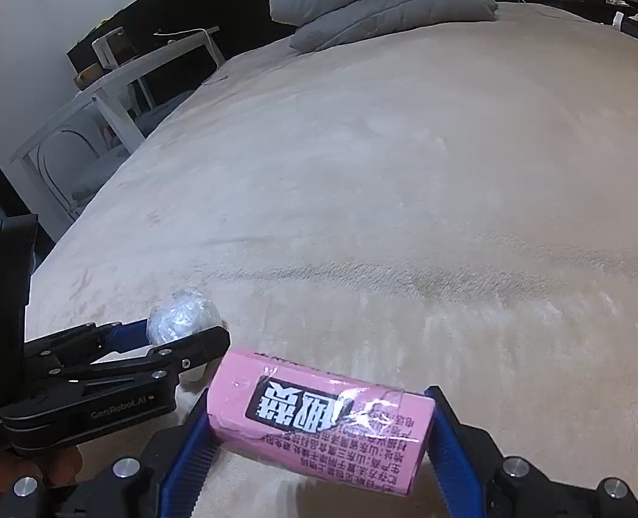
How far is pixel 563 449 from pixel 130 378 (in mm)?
198

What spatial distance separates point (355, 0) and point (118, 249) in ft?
3.443

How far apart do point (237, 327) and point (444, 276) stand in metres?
0.139

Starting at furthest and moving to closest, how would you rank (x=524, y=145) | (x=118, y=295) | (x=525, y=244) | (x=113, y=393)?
(x=118, y=295) > (x=524, y=145) > (x=525, y=244) > (x=113, y=393)

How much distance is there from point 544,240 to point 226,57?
6.171ft

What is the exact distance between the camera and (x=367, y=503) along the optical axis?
5.40 inches

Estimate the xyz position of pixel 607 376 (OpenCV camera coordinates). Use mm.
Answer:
(141, 52, 133)

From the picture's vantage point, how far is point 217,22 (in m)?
1.528

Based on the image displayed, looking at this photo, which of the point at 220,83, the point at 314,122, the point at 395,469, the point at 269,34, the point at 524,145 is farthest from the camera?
the point at 269,34

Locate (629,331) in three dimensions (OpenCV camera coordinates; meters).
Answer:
(0.166, 0.032, 0.142)

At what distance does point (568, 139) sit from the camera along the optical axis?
279 millimetres

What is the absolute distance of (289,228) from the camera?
0.302 meters

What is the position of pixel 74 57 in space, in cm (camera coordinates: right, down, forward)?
(-146.4, -128.6, 163.9)

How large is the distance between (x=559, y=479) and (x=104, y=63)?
1.911 metres

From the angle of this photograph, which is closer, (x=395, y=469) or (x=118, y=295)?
(x=395, y=469)

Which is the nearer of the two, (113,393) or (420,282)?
(113,393)

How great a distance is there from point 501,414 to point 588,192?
0.191 meters

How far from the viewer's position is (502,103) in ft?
1.183

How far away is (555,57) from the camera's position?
1.589 ft

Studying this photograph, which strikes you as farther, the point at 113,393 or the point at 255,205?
the point at 255,205

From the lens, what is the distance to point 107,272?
0.361 meters

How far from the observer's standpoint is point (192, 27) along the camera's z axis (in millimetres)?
1544

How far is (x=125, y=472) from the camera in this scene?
66 mm
